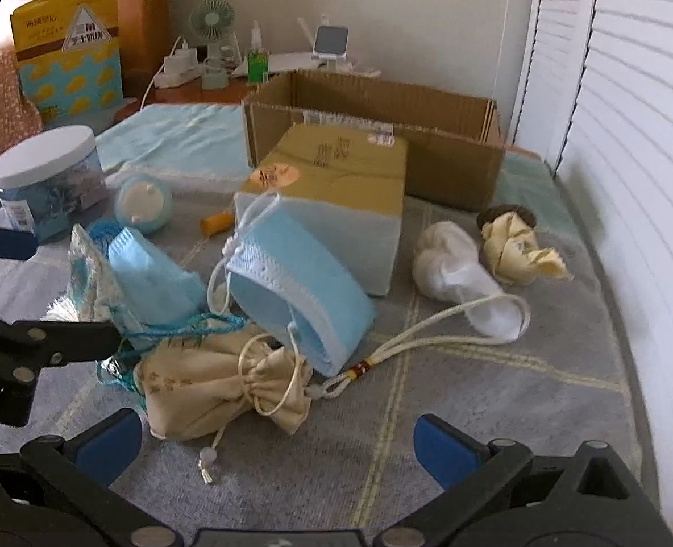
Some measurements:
Is it the case that the surface at x=200, y=88 is closer to the camera than the surface at x=265, y=112?
A) Yes B) No
Answer: B)
what depth is the surface at x=360, y=230 at
A) 230 mm B) 406 mm
Answer: A)
Which one's further back, the surface at x=150, y=468 or the surface at x=429, y=164?
A) the surface at x=150, y=468 B) the surface at x=429, y=164
Answer: B)
Figure out whether the surface at x=266, y=449 or the surface at x=501, y=39 is nearer the camera.
A) the surface at x=501, y=39 B) the surface at x=266, y=449
Answer: B)
need distance the surface at x=266, y=449 to the surface at x=360, y=230
A) 82 mm B) 55 mm C) 123 mm
Answer: C)
